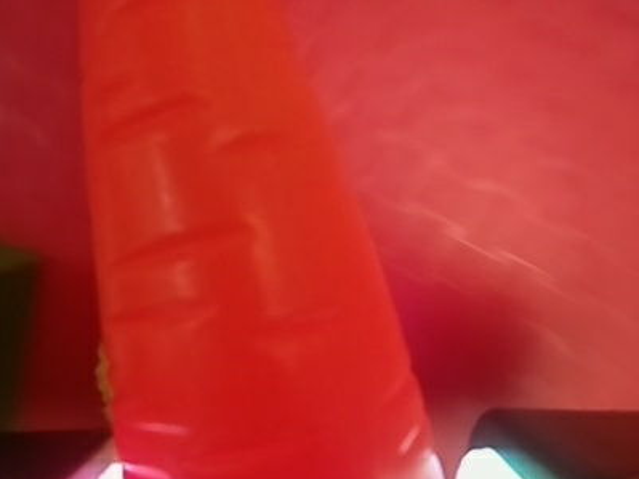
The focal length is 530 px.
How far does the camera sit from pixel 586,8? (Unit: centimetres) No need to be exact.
10 centimetres
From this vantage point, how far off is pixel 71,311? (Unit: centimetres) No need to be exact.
10 centimetres
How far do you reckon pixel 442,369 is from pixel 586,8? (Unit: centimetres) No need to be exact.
8 centimetres
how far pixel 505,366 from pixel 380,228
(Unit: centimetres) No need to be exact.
4 centimetres
